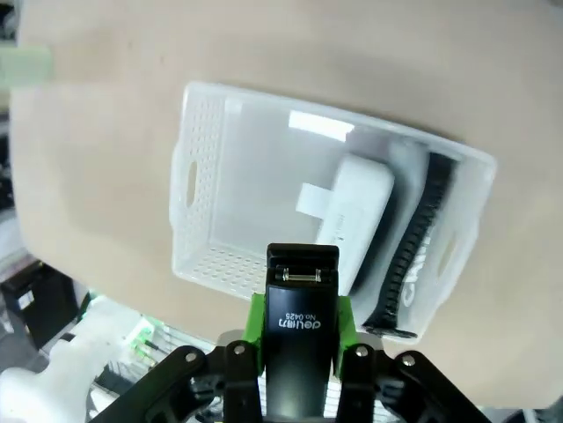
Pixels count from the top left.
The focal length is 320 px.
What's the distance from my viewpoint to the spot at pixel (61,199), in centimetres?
51.3 cm

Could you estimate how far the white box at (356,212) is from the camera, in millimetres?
284 mm

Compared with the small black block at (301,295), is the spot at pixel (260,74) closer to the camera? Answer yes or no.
no

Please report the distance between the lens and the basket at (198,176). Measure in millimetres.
362 mm

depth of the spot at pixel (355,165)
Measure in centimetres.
28.8 cm

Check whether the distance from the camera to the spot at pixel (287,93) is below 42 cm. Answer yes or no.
yes

